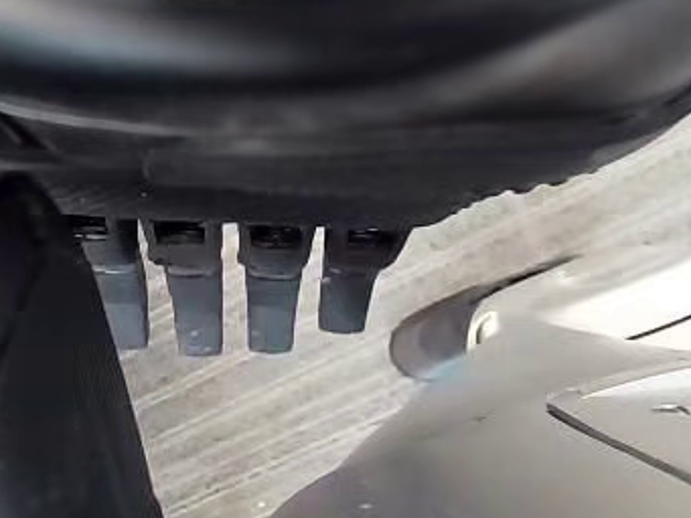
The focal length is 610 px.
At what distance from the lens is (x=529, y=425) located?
122 millimetres

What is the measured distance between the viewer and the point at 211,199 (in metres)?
0.081

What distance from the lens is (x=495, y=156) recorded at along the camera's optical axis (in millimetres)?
74

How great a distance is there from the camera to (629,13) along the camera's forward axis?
0.193ft

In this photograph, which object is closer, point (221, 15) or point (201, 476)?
point (221, 15)

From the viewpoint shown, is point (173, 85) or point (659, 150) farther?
point (659, 150)

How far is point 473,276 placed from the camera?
570 millimetres

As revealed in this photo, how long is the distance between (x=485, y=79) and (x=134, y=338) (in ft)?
0.366

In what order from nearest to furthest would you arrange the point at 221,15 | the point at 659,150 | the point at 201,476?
the point at 221,15 → the point at 659,150 → the point at 201,476

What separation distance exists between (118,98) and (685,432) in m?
0.108

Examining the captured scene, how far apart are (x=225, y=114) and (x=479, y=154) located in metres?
0.030

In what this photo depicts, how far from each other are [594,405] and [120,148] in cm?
11.5

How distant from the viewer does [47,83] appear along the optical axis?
51 mm

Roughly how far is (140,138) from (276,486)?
0.608 metres

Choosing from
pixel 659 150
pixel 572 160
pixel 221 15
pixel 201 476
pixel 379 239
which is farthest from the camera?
pixel 201 476

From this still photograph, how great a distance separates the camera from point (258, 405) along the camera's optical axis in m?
0.618

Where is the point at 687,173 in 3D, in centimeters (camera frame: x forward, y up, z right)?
(54.3, 7.0, 27.6)

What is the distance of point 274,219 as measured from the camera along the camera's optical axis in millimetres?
94

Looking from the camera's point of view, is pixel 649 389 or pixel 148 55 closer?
pixel 148 55

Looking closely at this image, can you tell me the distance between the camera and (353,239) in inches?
5.37

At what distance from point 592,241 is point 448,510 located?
501 millimetres

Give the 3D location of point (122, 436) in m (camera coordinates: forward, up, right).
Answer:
(0.069, -0.021, -0.026)

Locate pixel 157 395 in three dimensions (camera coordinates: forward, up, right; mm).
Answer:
(643, -149, -206)
